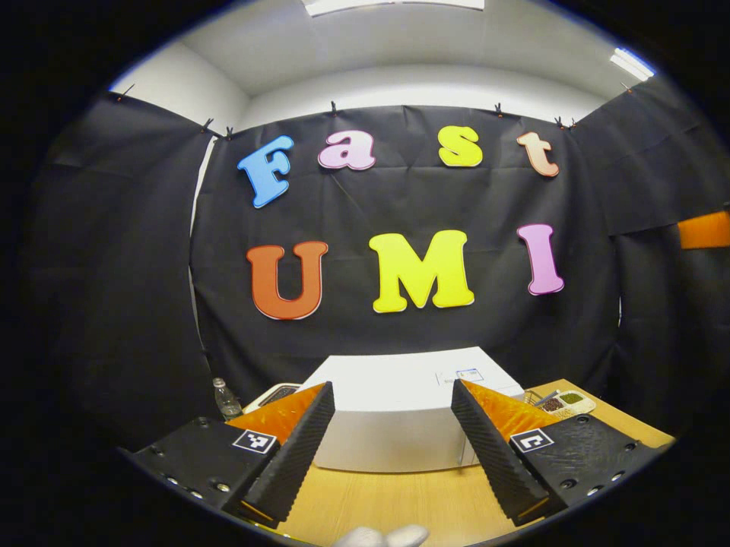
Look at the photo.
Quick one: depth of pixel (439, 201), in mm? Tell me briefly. The distance from the camera to pixel (439, 201) is 864 mm.
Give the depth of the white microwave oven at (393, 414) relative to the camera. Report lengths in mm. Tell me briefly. The white microwave oven at (393, 414) sits 321 mm from the camera.
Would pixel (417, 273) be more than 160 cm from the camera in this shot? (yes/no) No
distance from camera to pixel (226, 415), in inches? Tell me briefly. From where the picture was taken, pixel (226, 415) is about 17.7 in away.
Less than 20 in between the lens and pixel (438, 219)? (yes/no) No
